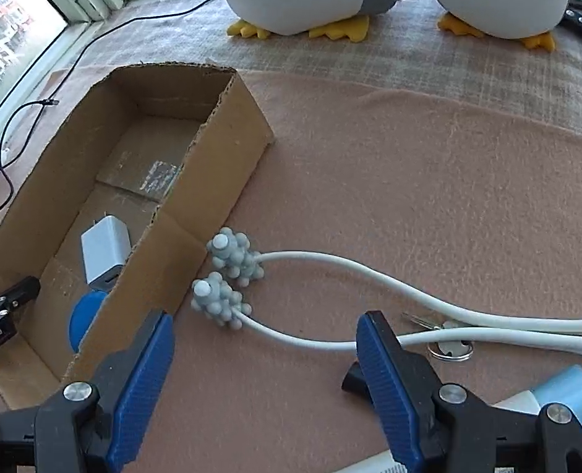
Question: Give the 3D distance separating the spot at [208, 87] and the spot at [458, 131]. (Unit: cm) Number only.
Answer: 17.8

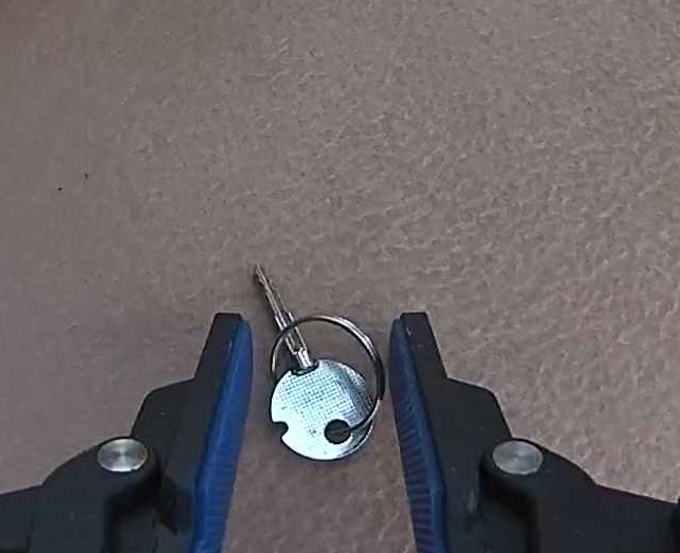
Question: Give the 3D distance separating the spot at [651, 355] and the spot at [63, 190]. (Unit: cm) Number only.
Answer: 14.1

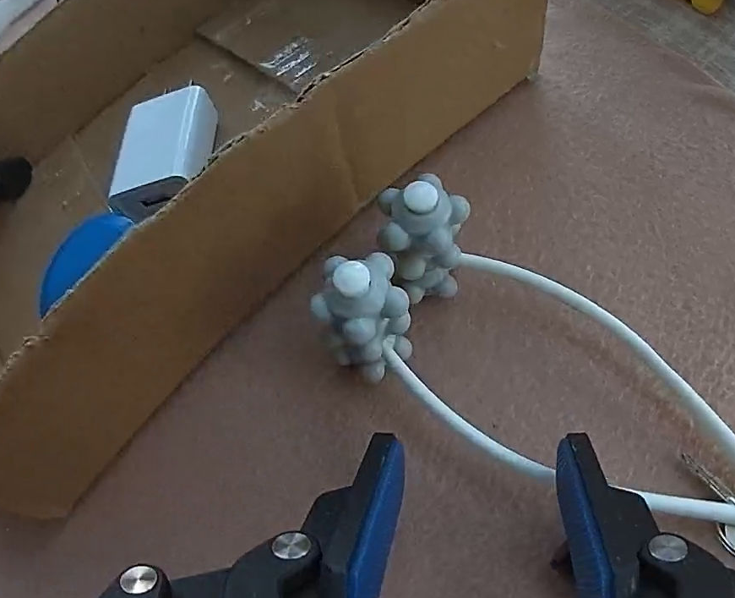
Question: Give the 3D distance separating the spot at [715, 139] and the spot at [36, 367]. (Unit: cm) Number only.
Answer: 23.9

